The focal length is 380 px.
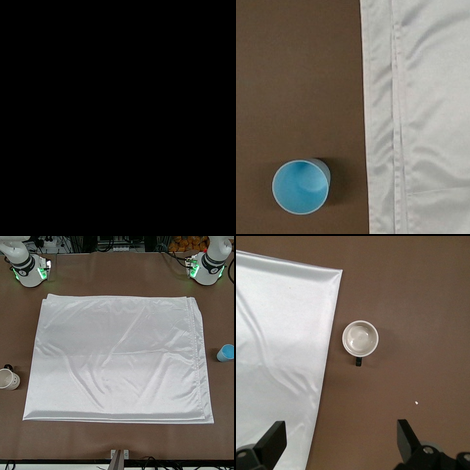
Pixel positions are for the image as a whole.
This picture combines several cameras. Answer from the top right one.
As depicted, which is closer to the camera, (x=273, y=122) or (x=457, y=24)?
(x=457, y=24)

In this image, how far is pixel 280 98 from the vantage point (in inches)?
23.89

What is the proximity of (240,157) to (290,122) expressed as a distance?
97mm

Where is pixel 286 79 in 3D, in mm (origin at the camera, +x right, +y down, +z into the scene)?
(-100, -55, 604)

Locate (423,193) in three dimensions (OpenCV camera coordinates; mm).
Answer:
(112, 121, 587)

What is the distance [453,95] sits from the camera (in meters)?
0.577

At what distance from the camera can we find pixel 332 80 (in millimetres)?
597

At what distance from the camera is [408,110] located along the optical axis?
23.02 inches

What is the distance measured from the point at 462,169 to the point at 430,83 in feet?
0.473

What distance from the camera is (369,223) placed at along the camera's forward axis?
60.0 centimetres

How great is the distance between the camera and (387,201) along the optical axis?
0.594 meters

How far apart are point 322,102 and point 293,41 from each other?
10.0 centimetres

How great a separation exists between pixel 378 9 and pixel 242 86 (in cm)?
23.8

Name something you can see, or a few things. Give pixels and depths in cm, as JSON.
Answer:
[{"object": "cup", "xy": [300, 188], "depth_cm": 60.4}]

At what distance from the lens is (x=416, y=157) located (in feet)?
1.922

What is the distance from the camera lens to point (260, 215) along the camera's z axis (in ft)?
2.026
